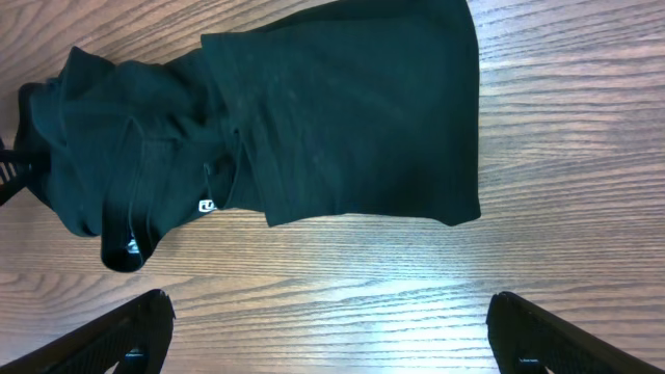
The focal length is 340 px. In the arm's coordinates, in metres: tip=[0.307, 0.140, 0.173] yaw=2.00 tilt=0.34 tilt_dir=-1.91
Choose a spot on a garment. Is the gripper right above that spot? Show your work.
Garment: pixel (306, 121)
Spot straight below the gripper: (384, 190)
Offset right in the image ≈ -0.057 m
Offset up in the image ≈ 0.050 m
Image right, in the arm's axes = (cos(yaw), sin(yaw)) = (cos(2.00), sin(2.00)) = (-0.416, 0.909)
Image up, in the arm's axes = (-sin(yaw), cos(yaw)) = (-0.909, -0.416)
Move = offset right × image right + offset up × image up = -0.057 × (-0.416, 0.909) + 0.050 × (-0.909, -0.416) = (-0.022, -0.073) m
Target = tip + move = (0.307, 0.140) + (-0.022, -0.073) = (0.285, 0.067) m
Length of the move = √((-0.022)² + (-0.073)²) = 0.076 m
Lined up (within 0.02 m)? 0.076 ≥ 0.02, so no
